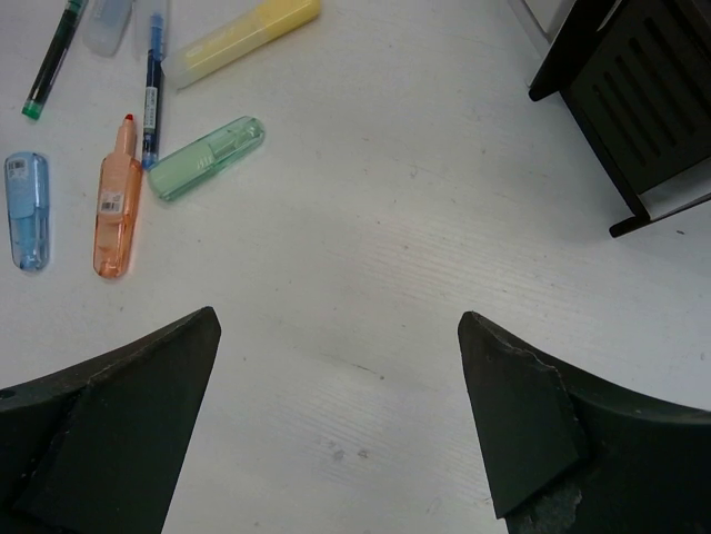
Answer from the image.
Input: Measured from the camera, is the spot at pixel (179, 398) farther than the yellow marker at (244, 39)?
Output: no
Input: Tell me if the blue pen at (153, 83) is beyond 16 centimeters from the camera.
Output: yes
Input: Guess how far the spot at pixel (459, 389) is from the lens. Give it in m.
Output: 0.267 meters
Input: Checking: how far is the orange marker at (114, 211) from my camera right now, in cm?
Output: 29.3 centimeters
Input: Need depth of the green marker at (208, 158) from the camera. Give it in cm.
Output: 29.1 centimeters
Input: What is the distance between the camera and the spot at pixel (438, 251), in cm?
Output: 27.8 centimeters
